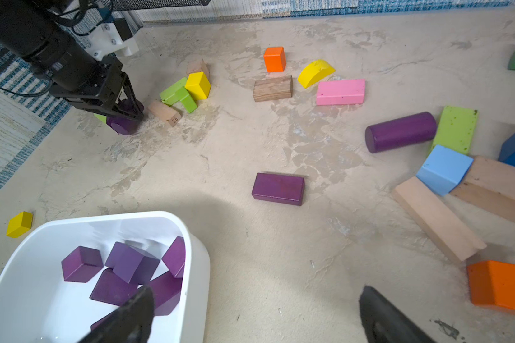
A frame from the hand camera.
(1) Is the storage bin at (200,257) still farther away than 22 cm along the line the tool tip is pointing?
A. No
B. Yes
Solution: A. No
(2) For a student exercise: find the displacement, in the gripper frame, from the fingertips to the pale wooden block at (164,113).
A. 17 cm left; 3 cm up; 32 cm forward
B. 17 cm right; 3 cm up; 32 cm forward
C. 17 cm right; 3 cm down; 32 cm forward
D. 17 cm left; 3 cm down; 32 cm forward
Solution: A. 17 cm left; 3 cm up; 32 cm forward
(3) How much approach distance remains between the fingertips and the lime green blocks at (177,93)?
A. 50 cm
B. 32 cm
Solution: B. 32 cm
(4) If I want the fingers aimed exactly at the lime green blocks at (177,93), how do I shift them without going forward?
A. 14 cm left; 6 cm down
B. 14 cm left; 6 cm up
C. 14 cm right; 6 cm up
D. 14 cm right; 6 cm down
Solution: B. 14 cm left; 6 cm up
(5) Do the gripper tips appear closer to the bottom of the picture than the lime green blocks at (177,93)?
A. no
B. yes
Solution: B. yes
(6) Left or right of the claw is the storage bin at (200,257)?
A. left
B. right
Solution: A. left
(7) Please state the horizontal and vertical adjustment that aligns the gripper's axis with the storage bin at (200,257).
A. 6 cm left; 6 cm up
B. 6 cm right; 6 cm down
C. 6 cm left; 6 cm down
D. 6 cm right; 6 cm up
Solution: C. 6 cm left; 6 cm down
